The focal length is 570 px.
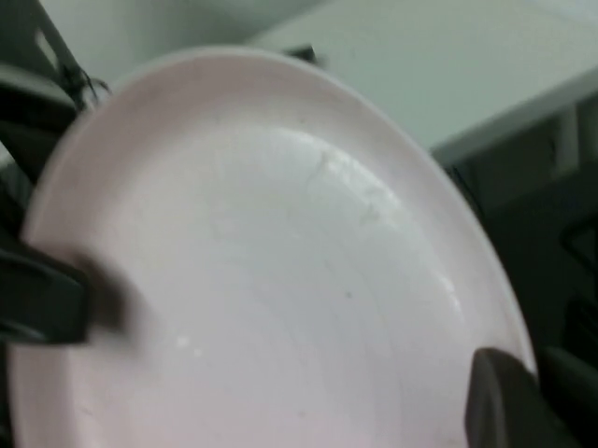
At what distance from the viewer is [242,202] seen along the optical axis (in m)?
0.164

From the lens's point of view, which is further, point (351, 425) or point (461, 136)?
point (461, 136)

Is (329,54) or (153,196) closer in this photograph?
(153,196)

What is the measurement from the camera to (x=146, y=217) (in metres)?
0.183

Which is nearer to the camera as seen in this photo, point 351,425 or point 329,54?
point 351,425

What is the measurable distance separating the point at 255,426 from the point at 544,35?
82.3 centimetres

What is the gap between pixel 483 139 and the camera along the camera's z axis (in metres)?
0.748

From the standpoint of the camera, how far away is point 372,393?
14.2 centimetres

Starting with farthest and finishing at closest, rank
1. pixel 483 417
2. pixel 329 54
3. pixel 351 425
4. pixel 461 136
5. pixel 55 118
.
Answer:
pixel 329 54 > pixel 461 136 > pixel 55 118 > pixel 351 425 > pixel 483 417

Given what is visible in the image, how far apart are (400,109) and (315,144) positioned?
697mm

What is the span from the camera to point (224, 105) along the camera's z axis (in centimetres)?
15.9

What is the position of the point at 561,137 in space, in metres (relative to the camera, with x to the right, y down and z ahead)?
(0.413, -0.155, 0.896)

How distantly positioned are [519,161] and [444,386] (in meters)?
0.883

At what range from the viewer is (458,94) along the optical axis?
2.591 feet

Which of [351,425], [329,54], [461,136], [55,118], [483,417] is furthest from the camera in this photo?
[329,54]

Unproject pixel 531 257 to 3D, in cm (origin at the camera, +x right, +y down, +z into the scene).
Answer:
(24.4, 2.2, 59.7)

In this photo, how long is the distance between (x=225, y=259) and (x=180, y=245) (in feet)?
0.059

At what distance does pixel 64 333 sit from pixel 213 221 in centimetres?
6.0

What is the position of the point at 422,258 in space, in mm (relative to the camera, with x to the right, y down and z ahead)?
(30, 5, 136)

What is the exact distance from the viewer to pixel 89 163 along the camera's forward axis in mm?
181

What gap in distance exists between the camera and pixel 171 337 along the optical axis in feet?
0.584

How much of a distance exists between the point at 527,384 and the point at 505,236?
0.564 metres

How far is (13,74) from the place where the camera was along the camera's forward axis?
27.6 cm
